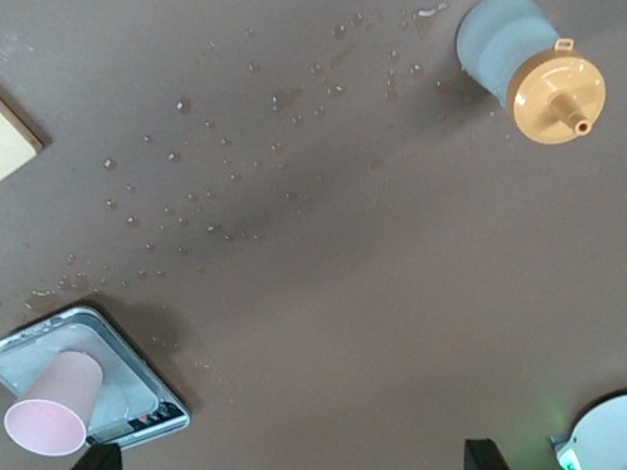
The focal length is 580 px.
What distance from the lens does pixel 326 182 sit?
0.543 m

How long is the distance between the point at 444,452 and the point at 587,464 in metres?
0.172

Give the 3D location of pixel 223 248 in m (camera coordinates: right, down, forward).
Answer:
(-0.091, 0.014, 0.588)

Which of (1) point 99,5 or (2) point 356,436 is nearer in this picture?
(1) point 99,5

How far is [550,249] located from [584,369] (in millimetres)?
179

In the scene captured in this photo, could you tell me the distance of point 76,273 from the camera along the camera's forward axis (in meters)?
0.613

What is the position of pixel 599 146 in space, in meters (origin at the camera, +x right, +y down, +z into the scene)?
(0.258, -0.079, 0.510)

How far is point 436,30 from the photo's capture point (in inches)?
18.33

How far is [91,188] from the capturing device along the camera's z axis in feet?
1.834

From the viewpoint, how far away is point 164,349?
2.182ft

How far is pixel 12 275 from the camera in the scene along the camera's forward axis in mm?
618

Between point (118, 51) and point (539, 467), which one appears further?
point (539, 467)

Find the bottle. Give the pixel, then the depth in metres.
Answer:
(529,69), 0.332 metres

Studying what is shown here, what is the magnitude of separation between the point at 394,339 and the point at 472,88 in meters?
0.289

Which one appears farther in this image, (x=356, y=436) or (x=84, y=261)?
(x=356, y=436)

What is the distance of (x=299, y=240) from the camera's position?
579mm

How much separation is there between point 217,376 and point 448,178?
35.9cm

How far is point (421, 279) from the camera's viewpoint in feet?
1.960
